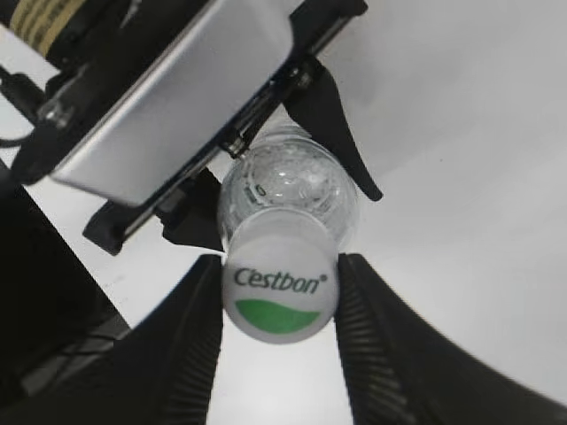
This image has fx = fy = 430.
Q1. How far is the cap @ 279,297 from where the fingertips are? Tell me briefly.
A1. From the end effector fingertips to the cap @ 279,297 it is 1.1cm.

